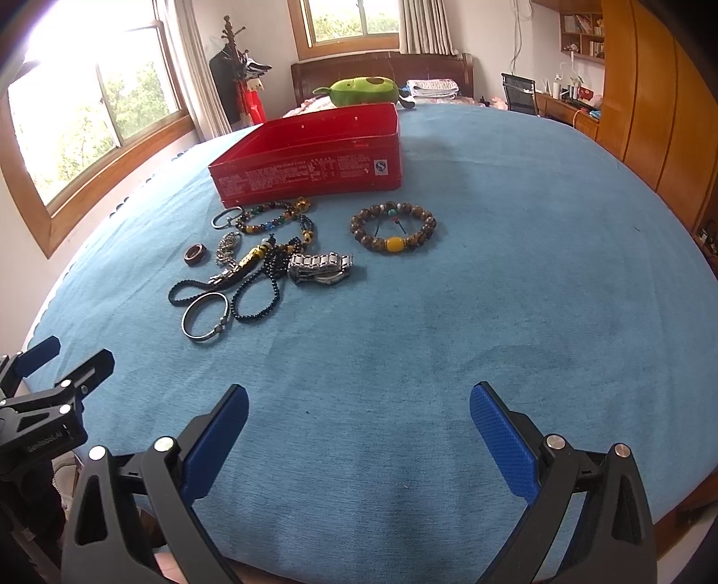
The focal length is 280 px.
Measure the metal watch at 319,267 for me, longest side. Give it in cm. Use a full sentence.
The object referred to as the metal watch at 319,267 is roughly 5.0 centimeters long.
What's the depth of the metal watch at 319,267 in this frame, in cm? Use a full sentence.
In camera coordinates, the metal watch at 319,267 has a depth of 21.5 centimeters.
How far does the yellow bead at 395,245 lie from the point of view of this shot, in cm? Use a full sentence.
Looking through the camera, the yellow bead at 395,245 is about 22.8 centimeters away.
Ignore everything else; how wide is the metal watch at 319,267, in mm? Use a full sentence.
The width of the metal watch at 319,267 is 24 millimeters.
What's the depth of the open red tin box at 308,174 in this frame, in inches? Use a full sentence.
Measured from the camera, the open red tin box at 308,174 is 11.4 inches away.
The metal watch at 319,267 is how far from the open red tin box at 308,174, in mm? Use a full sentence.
In the real scene, the open red tin box at 308,174 and the metal watch at 319,267 are separated by 147 millimeters, point to point.
